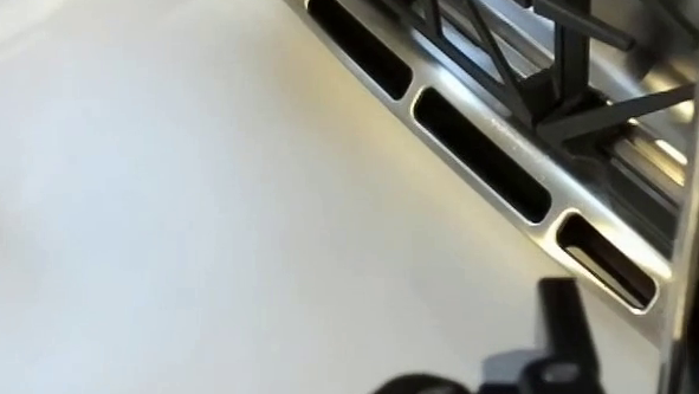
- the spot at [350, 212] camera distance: 666 millimetres
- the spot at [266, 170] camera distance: 707 millimetres
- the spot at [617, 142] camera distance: 529 millimetres
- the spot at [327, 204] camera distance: 676 millimetres
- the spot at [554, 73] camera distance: 549 millimetres
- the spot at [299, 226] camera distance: 667 millimetres
